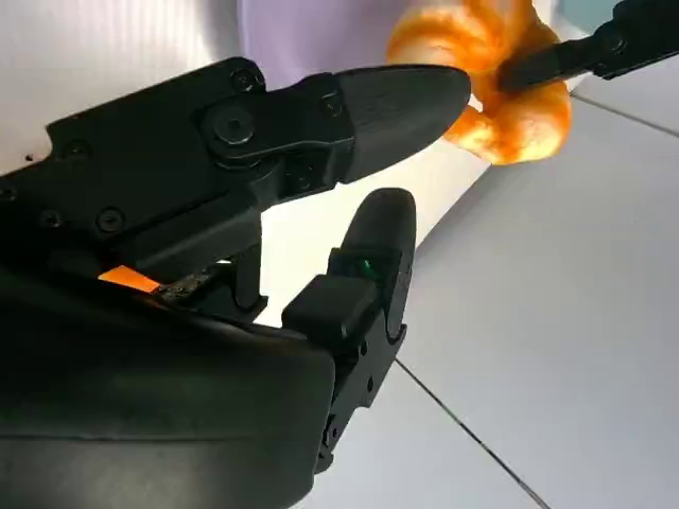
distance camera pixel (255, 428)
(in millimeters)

60

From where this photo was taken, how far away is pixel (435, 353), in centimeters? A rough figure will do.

50

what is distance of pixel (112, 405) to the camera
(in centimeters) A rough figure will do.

5

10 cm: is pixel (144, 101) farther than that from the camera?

no

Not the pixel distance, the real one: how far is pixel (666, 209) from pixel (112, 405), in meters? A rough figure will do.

0.57

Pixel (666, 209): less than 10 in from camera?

no

